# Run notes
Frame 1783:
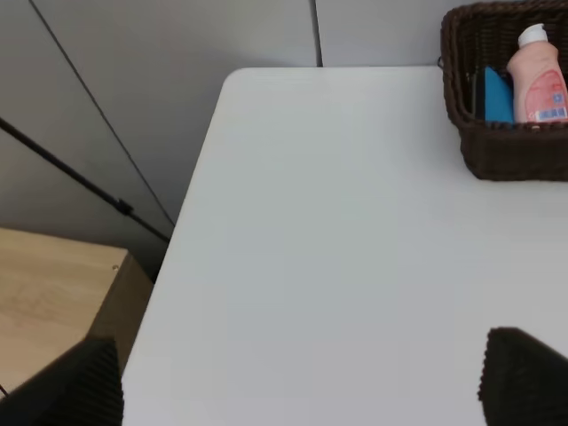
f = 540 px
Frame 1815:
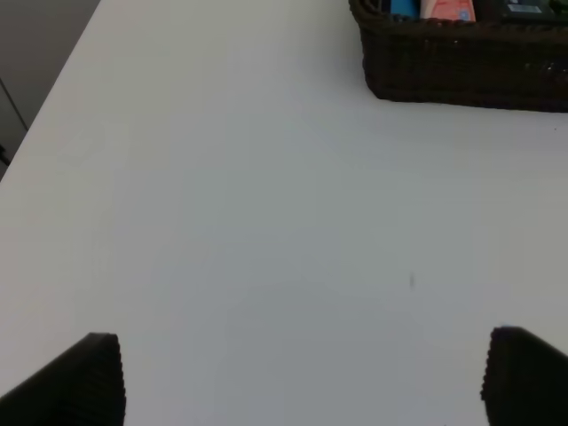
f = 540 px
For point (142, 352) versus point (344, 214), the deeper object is point (344, 214).
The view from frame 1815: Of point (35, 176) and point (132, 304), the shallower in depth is point (132, 304).
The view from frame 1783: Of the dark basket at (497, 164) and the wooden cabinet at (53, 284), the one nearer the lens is the dark basket.
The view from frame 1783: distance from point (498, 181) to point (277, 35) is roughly 0.310 meters
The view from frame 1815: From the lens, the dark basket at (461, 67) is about 0.464 meters away.
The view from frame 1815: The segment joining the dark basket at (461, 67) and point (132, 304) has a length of 0.331 meters.
